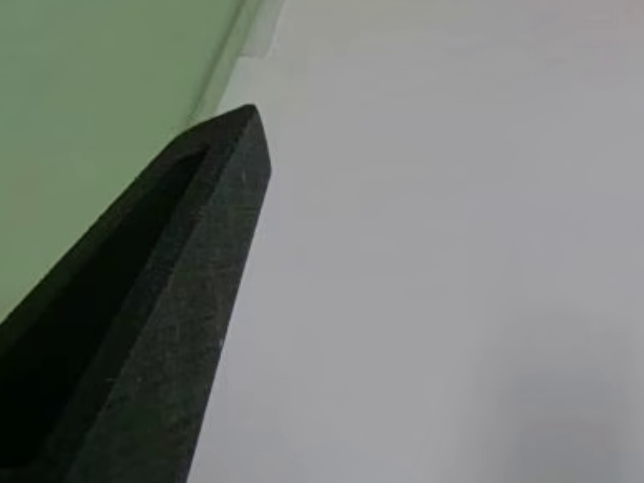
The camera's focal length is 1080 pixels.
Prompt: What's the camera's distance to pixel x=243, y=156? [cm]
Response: 12 centimeters.

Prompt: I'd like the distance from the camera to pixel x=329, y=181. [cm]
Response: 28 centimeters.

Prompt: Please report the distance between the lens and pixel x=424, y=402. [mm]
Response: 247 millimeters.

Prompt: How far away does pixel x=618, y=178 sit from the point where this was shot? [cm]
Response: 29 centimeters.

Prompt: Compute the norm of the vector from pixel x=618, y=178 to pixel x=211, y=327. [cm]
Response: 20 centimeters.

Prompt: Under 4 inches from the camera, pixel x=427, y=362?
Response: No.

